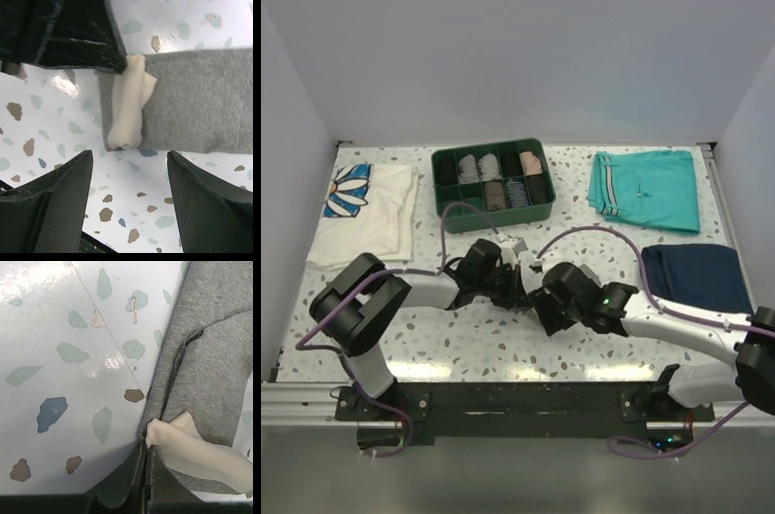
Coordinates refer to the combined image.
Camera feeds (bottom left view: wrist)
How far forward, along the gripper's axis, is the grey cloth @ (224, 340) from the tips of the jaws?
~7.2 centimeters

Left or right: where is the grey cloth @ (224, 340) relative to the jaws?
Right

